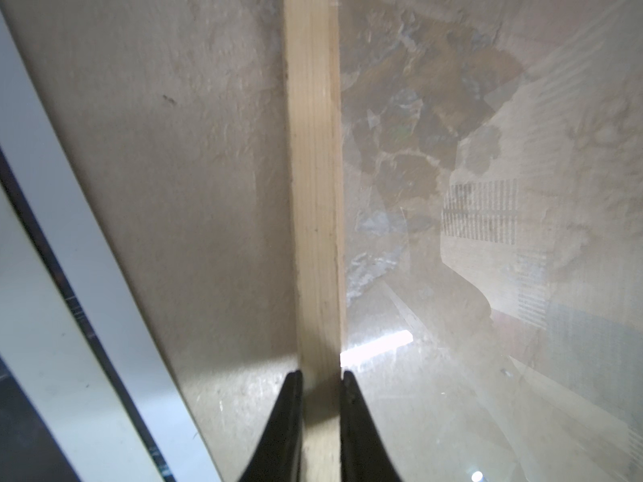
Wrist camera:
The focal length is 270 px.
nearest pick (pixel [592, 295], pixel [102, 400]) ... pixel [102, 400]
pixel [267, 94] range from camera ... 9.6 cm
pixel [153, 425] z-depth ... 10.7 cm
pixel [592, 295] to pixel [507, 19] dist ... 12.4 cm
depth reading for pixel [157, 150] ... 9.3 cm
